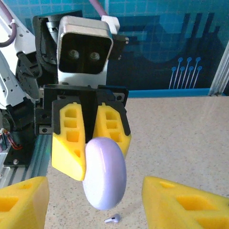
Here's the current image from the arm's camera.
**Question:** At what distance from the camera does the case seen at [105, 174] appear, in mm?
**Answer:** roughly 110mm

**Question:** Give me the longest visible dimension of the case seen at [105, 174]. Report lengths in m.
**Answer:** roughly 0.047m

